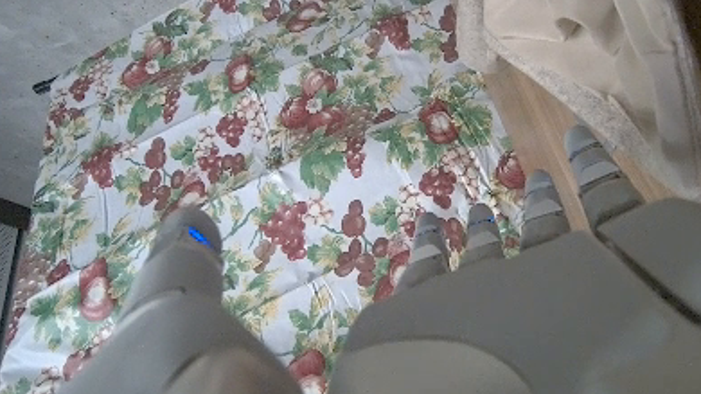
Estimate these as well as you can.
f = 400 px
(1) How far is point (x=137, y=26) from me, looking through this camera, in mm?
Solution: Depth: 1071 mm.
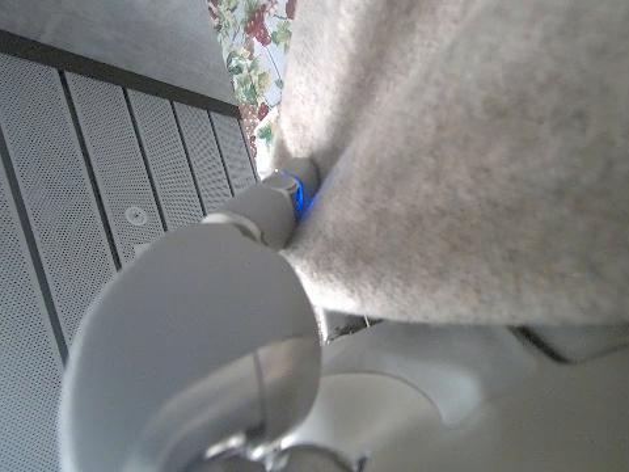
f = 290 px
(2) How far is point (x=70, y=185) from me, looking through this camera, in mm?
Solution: Depth: 1118 mm.
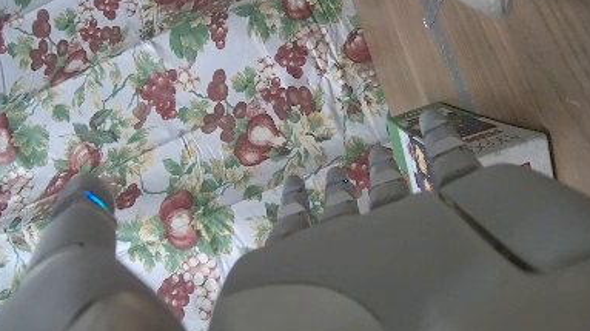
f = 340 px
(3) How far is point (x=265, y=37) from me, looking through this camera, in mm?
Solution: Depth: 607 mm.
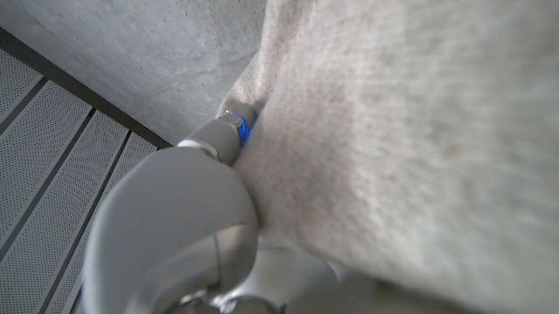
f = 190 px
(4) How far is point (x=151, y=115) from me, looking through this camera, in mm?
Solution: Depth: 1243 mm.
